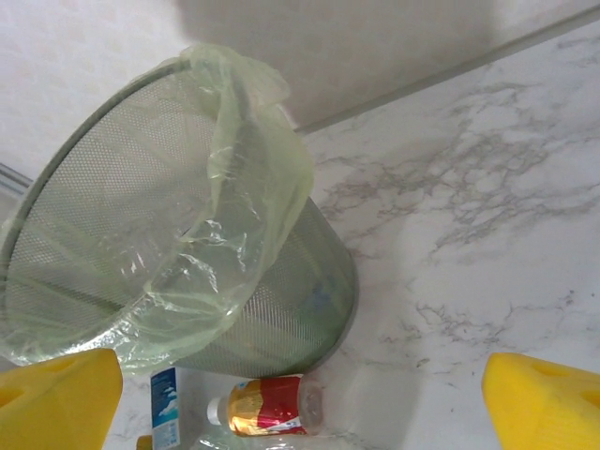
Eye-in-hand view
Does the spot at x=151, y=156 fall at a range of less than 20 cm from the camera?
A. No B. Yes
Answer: A. No
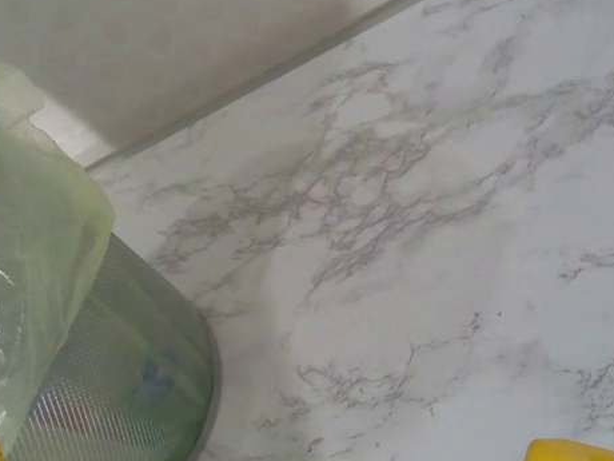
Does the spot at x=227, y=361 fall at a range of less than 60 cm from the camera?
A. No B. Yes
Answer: B. Yes
